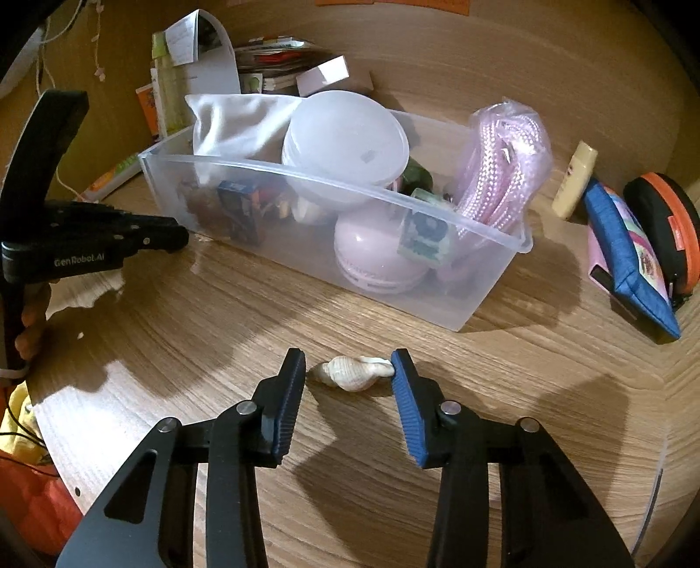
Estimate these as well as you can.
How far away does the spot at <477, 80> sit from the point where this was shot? Its depth is about 0.221 meters.
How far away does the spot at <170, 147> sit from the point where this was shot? Its depth is about 0.164 meters.
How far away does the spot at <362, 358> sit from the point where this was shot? Its depth is about 0.120 meters.
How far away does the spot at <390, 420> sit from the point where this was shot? Its depth is about 0.115 meters.
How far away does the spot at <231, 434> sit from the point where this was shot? Its depth is about 0.063 meters.
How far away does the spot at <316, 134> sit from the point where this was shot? Its depth is about 0.117 meters.
